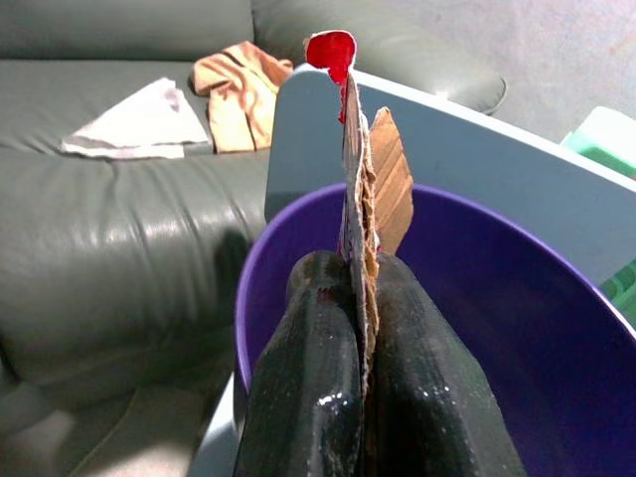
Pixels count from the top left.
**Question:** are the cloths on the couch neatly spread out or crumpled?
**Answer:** the orange one is crumpled, while the white one looks loosely folded.

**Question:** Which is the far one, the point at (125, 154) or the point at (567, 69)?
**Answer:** the point at (567, 69)

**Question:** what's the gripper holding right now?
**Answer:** it's holding a torn piece of cardboard with a bit of red on it.

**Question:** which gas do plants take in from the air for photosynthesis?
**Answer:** carbon dioxide

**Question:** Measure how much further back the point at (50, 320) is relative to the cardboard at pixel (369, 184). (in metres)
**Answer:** 0.297 m

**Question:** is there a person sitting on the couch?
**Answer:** no, nobody is sitting on the couch.

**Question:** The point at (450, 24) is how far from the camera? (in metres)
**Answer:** 1.092 m

